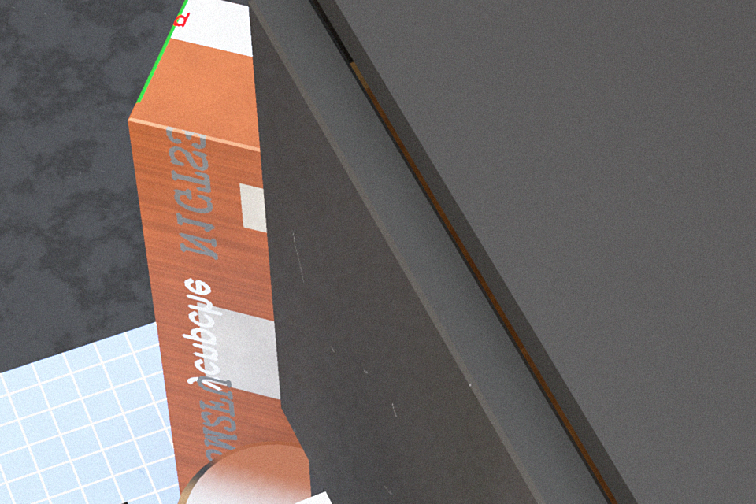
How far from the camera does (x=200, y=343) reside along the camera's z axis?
996 mm

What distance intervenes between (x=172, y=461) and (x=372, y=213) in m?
0.561

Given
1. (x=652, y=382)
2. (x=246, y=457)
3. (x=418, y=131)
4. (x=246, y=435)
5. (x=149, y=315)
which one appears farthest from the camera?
(x=149, y=315)

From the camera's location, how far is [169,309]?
3.230 ft

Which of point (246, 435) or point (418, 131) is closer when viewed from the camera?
point (418, 131)

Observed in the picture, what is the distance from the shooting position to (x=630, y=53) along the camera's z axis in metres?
0.560

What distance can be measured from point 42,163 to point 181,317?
1372mm

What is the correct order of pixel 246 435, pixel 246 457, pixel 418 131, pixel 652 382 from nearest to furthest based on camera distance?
pixel 652 382 < pixel 418 131 < pixel 246 457 < pixel 246 435

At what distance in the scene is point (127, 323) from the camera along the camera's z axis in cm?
224.2

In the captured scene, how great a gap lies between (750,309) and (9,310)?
1766 millimetres

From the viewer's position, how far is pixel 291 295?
64.8cm

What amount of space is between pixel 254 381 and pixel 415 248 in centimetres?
46.3

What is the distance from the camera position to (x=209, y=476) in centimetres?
95.2

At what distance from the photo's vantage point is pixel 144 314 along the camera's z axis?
7.371ft

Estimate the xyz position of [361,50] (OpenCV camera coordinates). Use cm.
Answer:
(-0.3, -4.0, 56.3)

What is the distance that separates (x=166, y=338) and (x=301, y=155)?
1.367 feet

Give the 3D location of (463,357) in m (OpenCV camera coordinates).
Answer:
(0.016, 0.020, 0.531)

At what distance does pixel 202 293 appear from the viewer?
97.0 cm

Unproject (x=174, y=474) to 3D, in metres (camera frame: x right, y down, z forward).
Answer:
(-0.078, 0.085, 1.097)

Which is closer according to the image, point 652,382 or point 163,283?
point 652,382

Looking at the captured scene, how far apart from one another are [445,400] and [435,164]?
4.5 centimetres

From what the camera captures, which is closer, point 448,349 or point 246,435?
point 448,349

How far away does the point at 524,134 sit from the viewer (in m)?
0.548
